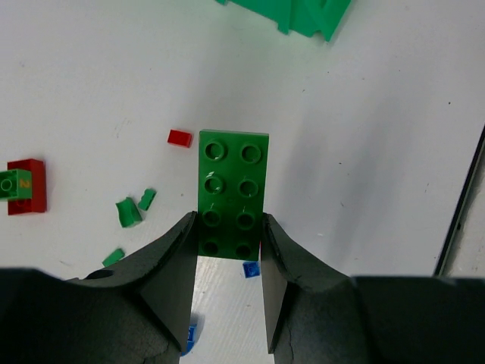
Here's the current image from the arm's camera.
Before I do anything, I need to know how wide the green lego seen at (233, 158) is. (Unit: centimetres)
3.1 cm
Looking at this picture, how long is the green lego seen at (233, 158)? (Unit: centimetres)
6.1 cm
What is the distance between the green lego seen at (233, 158) and the small blue brick seen at (251, 267), measured point to point? (Unit: centimetres)
21.0 cm
